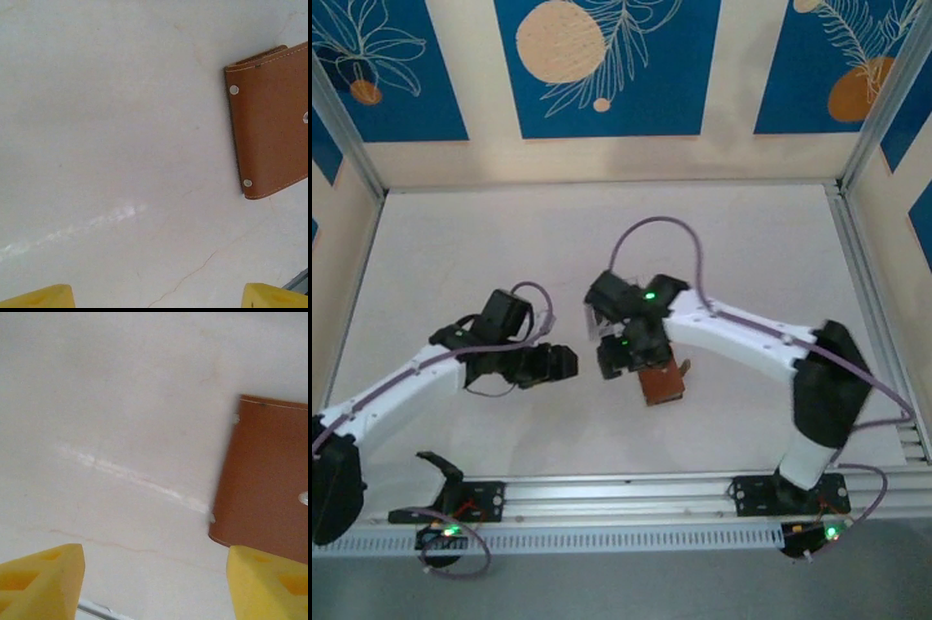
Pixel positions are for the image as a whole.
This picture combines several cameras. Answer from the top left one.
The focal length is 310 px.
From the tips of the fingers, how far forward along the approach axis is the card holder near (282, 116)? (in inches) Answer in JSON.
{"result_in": 6.2}
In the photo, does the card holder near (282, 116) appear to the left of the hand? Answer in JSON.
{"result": false}
